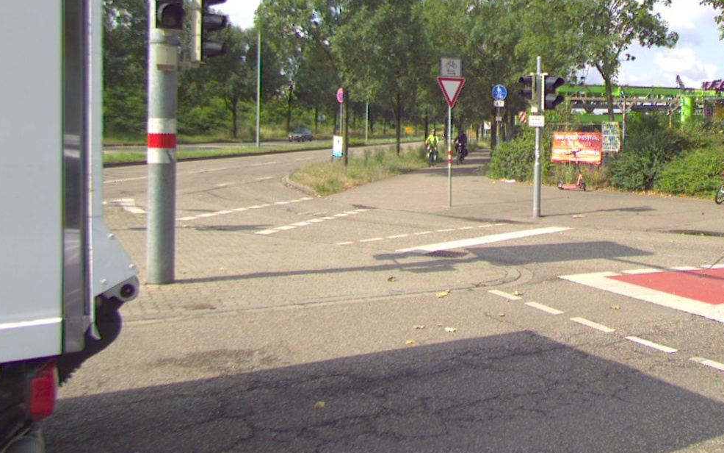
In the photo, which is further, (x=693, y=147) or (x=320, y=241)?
(x=693, y=147)

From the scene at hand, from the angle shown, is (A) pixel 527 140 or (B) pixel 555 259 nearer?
(B) pixel 555 259

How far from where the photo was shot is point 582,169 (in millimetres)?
22218

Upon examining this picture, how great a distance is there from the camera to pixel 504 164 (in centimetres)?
2526

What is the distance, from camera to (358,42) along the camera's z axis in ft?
82.9

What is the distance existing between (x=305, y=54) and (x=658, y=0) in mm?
13151

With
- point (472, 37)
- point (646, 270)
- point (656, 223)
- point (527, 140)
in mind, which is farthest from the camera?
point (472, 37)

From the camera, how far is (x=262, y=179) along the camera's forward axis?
26844 millimetres

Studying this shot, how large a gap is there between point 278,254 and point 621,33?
14774 mm

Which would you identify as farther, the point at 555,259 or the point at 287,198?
the point at 287,198

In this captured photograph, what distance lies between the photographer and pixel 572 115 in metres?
24.1

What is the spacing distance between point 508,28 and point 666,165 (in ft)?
35.2

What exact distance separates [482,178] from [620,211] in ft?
33.1

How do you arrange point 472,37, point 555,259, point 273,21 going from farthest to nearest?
1. point 472,37
2. point 273,21
3. point 555,259

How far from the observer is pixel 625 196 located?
1954 centimetres

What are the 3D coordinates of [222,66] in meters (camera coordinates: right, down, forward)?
(-12.02, -13.41, 65.01)

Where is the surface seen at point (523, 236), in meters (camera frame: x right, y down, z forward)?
(2.85, 0.19, 12.76)

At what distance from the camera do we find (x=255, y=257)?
34.1ft

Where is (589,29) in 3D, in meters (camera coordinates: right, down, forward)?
(6.70, -5.60, 20.51)

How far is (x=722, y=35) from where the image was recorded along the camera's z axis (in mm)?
20371

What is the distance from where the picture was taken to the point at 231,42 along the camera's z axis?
64.7 m

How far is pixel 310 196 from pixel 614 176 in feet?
29.6

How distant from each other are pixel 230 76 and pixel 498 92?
48.3 meters
